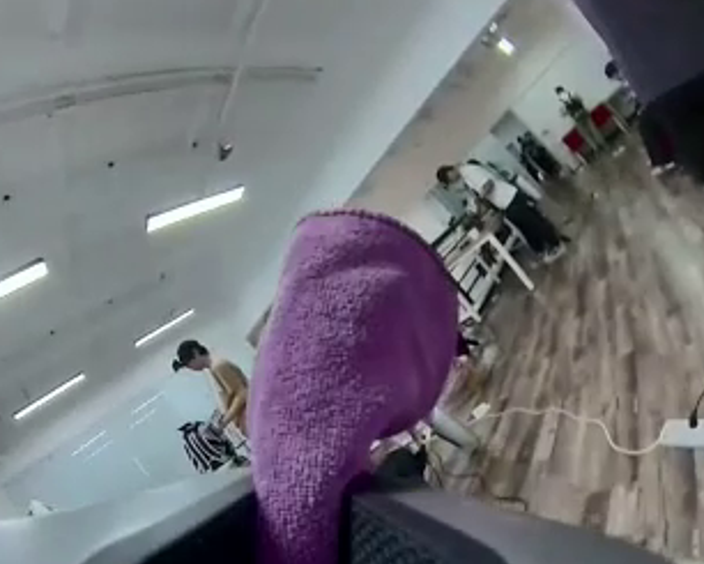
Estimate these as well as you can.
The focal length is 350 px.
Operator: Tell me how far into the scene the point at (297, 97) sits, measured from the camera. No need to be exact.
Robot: 13 feet.
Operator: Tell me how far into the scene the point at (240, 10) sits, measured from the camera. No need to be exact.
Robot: 8 feet.
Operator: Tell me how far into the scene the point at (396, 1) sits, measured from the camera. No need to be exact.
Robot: 10 feet.
